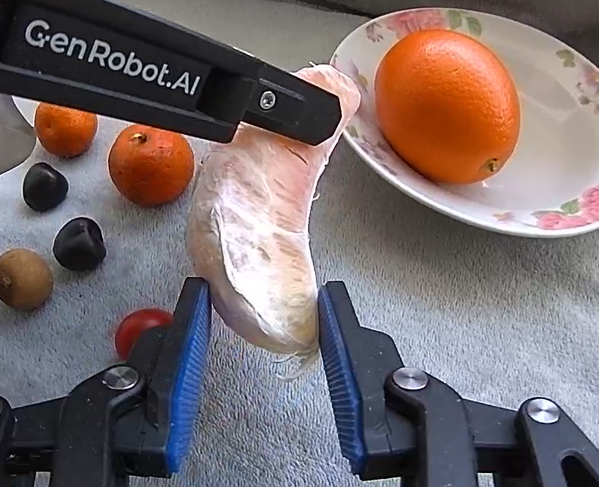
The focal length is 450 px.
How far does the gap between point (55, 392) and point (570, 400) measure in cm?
19.8

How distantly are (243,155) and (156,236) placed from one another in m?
0.09

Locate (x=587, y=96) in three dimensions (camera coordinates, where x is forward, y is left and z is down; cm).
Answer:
(21.8, -17.4, -7.9)

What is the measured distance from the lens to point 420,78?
0.567 ft

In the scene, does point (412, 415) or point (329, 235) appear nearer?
point (412, 415)

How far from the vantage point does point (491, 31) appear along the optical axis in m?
0.25

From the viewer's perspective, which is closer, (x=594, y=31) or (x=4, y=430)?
(x=4, y=430)

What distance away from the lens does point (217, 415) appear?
5.87 inches

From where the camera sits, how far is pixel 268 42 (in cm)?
28.3

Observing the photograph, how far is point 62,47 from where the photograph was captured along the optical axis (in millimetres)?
54

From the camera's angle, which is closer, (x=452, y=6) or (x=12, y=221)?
(x=12, y=221)

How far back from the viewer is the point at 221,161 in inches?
4.92

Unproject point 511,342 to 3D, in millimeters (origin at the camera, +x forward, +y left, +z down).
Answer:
(165, -85, 42)

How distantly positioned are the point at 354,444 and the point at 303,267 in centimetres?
5.7

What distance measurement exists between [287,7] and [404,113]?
0.19 meters

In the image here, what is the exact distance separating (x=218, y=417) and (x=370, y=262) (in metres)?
0.09

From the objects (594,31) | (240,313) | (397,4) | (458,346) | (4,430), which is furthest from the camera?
(397,4)

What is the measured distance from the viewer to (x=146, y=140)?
0.619 ft

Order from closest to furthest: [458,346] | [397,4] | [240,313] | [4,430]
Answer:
[4,430] < [240,313] < [458,346] < [397,4]

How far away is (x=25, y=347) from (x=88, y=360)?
31 mm

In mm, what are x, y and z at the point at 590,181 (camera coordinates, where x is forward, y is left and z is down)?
(189, -146, -25)

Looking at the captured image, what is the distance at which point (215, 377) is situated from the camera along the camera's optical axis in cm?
15.7

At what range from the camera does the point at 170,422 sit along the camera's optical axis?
0.240ft
